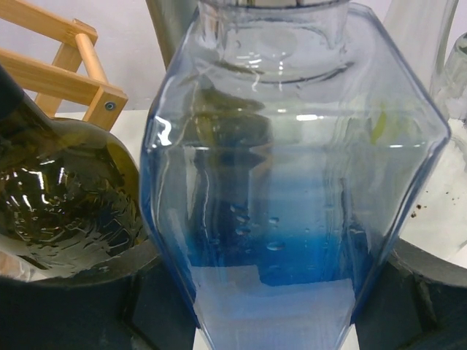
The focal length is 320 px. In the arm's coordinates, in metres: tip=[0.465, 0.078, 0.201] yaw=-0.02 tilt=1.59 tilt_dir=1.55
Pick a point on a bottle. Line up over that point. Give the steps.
Bottle: pixel (56, 215)
Spot straight below the gripper: (276, 211)
Gap right in the picture ≈ -0.099 m
Gap up in the picture ≈ -0.005 m
Picture right, in the arm's axes = (cos(yaw), sin(yaw)) = (cos(-0.02), sin(-0.02)) = (1.000, -0.020)
Picture up, in the arm's axes = (-sin(yaw), cos(yaw)) = (0.020, 1.000)
Move = gap right × picture right + gap up × picture up = -0.099 × (1.000, -0.020) + (-0.005) × (0.020, 1.000) = (-0.099, -0.003) m
New position = tip + move = (0.465, 0.078) + (-0.099, -0.003) = (0.366, 0.075) m
Length of the move = √((-0.099)² + (-0.003)²) = 0.099 m
Lined up before moving (within 0.02 m)? 0.099 ≥ 0.02, so no
